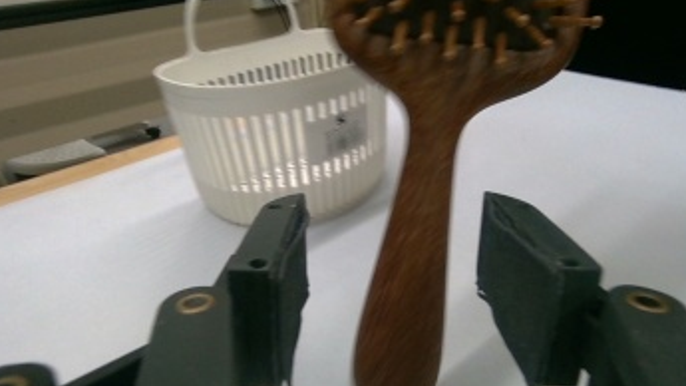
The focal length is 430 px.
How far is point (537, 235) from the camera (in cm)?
8.1
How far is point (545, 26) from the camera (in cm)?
12.7
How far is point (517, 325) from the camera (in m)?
0.08
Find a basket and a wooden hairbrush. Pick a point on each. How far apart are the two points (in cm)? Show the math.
Basket: at (275, 108), depth ≈ 24.6 cm
Wooden hairbrush: at (460, 32), depth ≈ 12.8 cm
Difference in the image plane ≈ 7.6 cm
Depth difference = 24.6 - 12.8 = 11.8 cm
Distance = sqrt(difference in the image plane^2 + depth difference^2) = sqrt(7.6^2 + 11.8^2) = 14.0 cm
